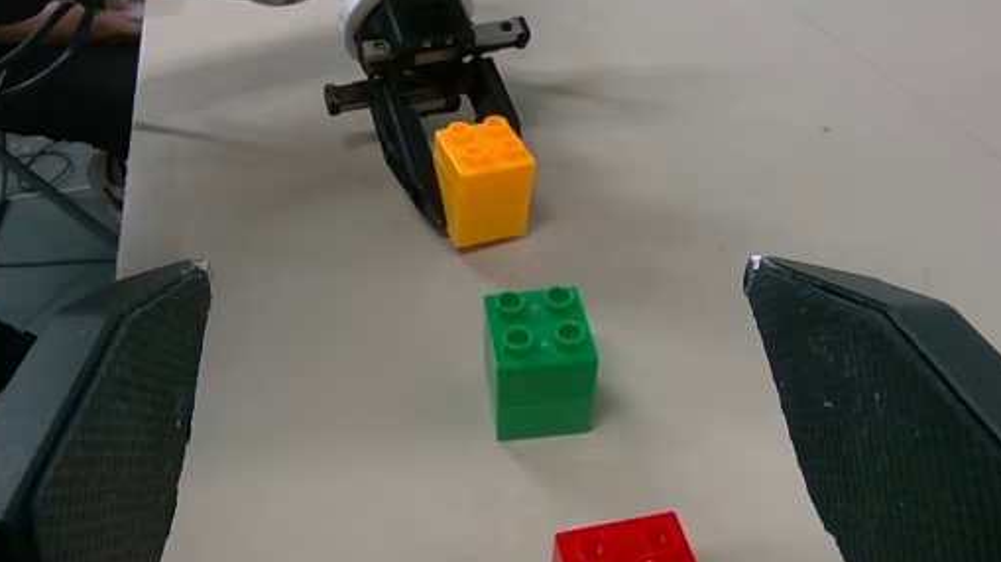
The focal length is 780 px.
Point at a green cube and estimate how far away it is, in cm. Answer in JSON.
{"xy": [539, 340], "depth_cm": 23.2}
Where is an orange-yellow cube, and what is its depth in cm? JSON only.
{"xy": [486, 169], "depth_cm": 29.0}
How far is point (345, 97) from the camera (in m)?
0.36
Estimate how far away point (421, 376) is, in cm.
26.9
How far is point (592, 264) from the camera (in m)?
0.30
